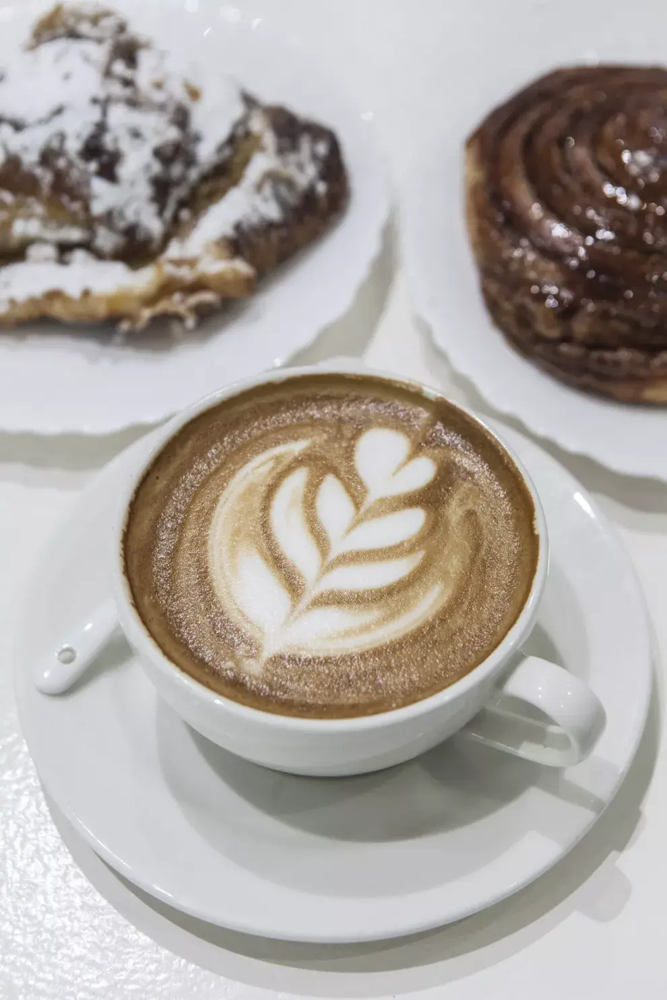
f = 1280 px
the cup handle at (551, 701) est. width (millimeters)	32
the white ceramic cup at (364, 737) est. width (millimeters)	90
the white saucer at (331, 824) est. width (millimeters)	143
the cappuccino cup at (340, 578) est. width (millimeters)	99
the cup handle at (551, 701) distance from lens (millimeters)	283
